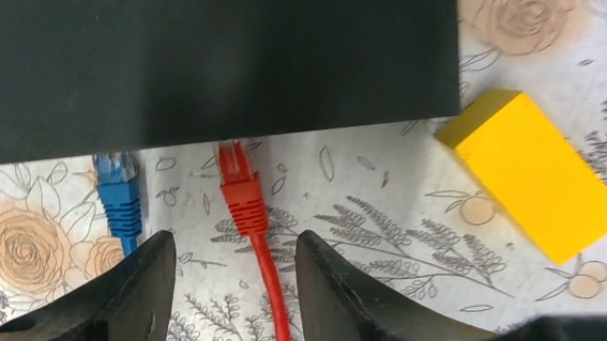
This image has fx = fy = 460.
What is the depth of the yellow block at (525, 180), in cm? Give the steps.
Physical size ≈ 2.6 cm
Edges: (498, 205), (569, 142)
Size in the image = √((569 - 498)² + (205 - 142)²) = 95 px
Depth = focal length · physical size / size in the image = 460 · 2.6 / 95 = 12.6 cm
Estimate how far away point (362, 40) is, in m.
0.131
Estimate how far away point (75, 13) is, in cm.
14.2
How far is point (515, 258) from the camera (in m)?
0.166
